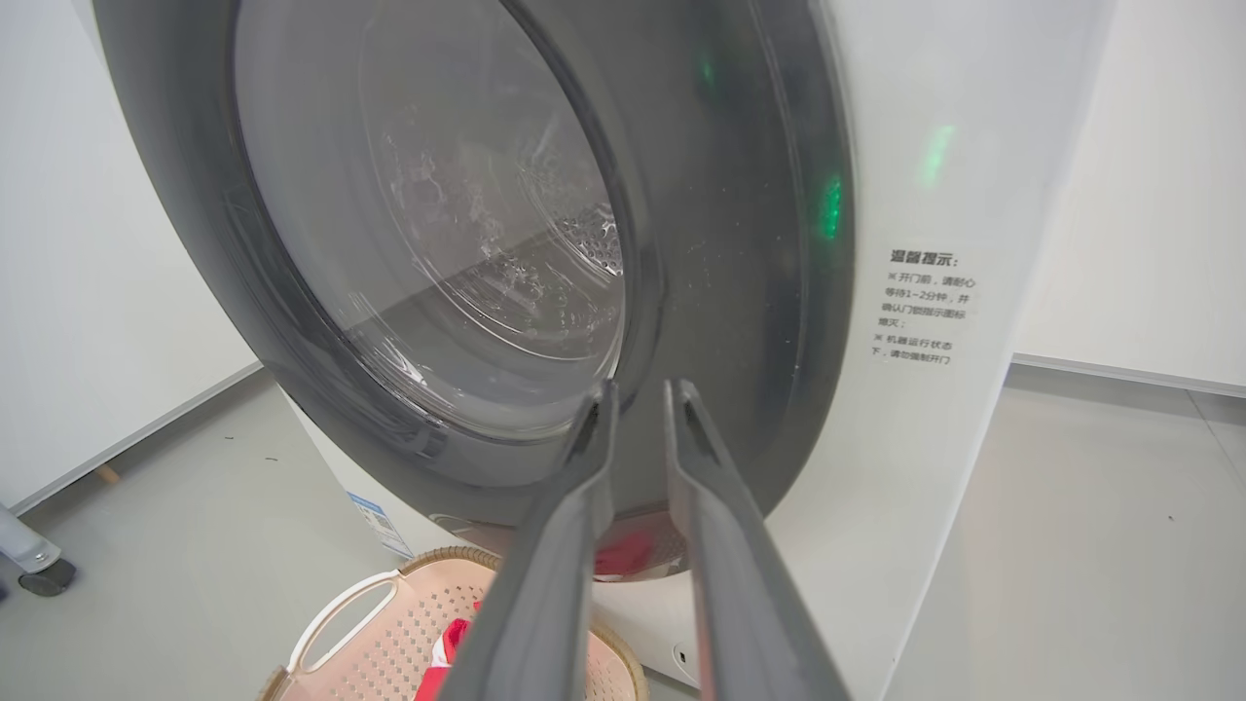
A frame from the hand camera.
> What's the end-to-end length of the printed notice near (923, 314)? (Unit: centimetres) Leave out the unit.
4.2
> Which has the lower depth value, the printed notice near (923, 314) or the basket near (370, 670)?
printed notice
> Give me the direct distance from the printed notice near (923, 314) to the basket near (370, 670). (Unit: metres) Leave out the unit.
0.485
